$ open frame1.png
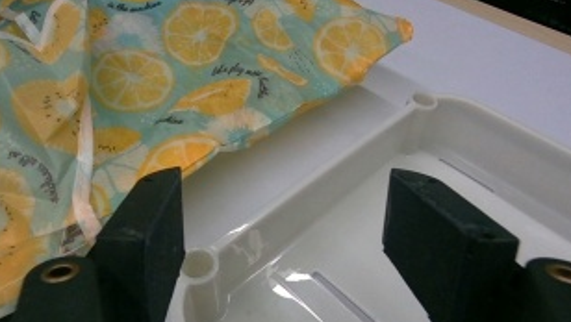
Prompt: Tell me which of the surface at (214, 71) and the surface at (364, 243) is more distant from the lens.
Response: My answer is the surface at (214, 71).

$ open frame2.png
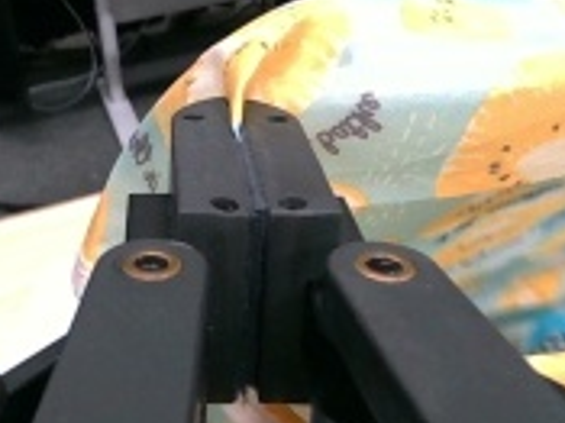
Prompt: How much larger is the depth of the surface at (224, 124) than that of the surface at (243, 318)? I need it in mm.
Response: The gap is 23 millimetres.

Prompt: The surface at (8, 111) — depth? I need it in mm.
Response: Depth: 1935 millimetres.

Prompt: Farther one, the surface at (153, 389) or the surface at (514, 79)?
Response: The surface at (514, 79) is further.

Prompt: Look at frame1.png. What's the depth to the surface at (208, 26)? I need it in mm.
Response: It's 262 millimetres away.

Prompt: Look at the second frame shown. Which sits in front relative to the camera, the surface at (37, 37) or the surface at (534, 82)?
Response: Should be the surface at (534, 82).

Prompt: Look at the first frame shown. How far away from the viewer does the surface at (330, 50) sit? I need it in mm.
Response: Close to 255 millimetres.

